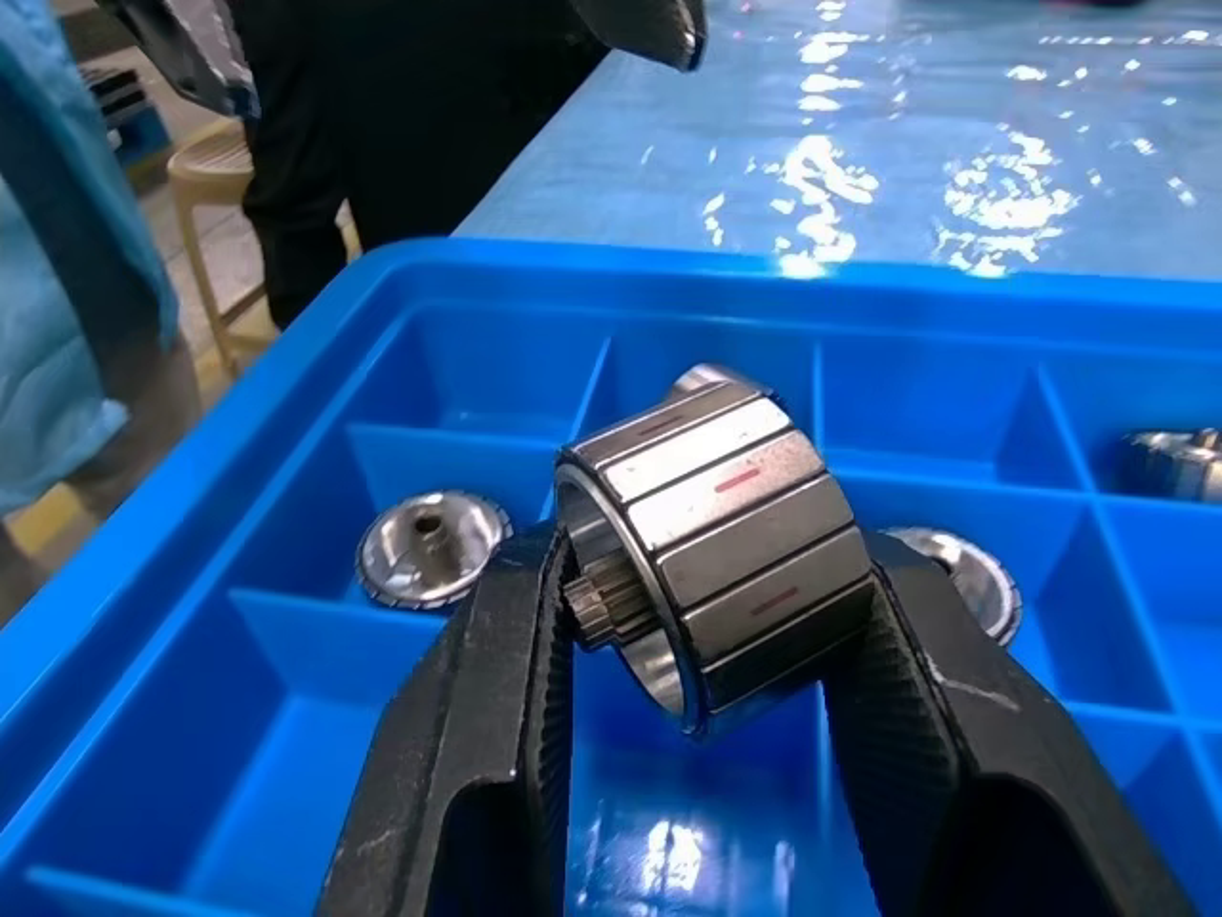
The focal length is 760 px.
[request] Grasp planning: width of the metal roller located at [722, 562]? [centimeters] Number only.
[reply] 3.1
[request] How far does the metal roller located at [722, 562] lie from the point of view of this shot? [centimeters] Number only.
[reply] 7.5
